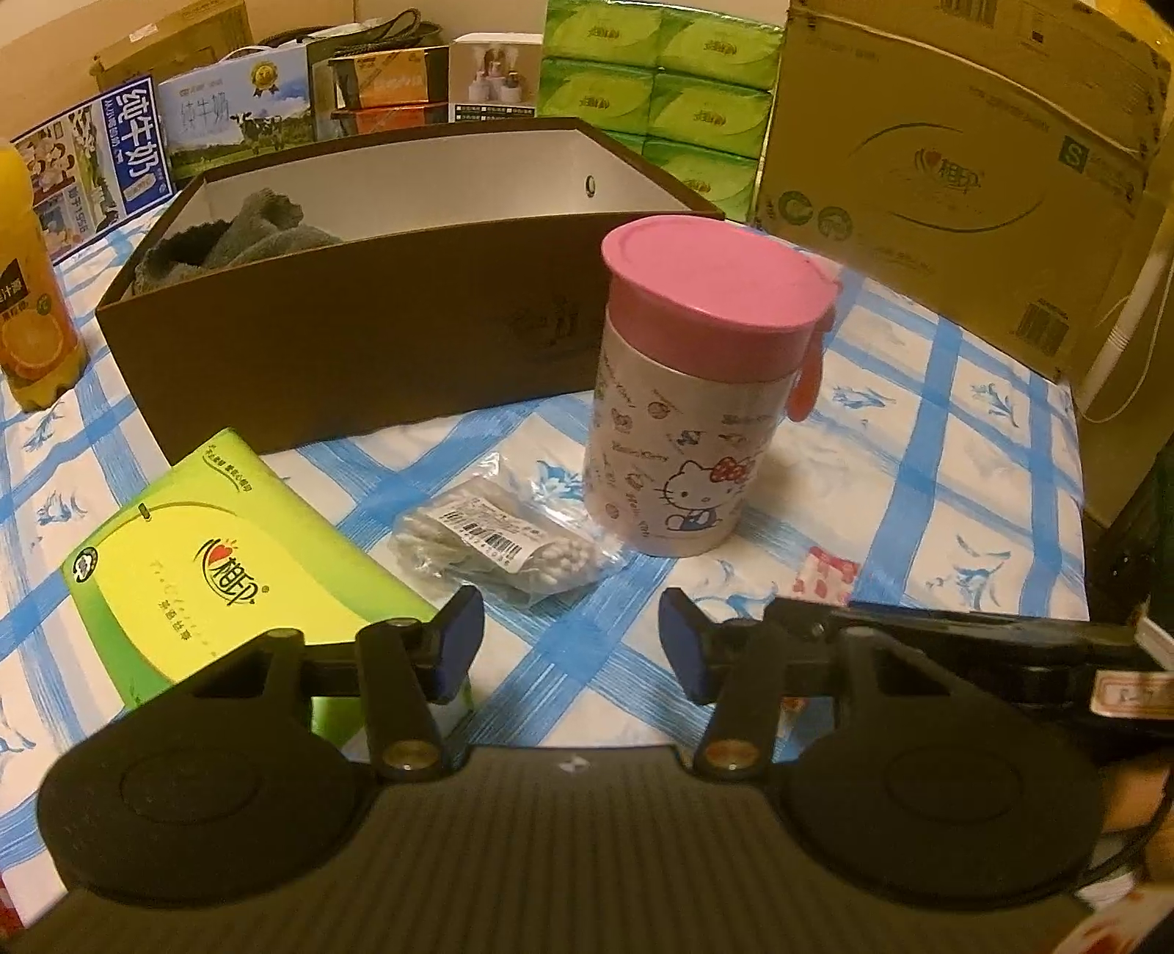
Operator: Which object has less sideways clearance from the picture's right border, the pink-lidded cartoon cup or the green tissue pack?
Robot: the pink-lidded cartoon cup
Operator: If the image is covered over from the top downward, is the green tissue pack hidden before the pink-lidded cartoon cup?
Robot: no
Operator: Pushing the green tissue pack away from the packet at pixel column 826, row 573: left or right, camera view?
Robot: left
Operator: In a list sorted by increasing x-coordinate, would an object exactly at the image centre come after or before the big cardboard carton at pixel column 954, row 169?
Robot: before
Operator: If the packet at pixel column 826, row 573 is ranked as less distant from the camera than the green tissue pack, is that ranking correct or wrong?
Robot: wrong
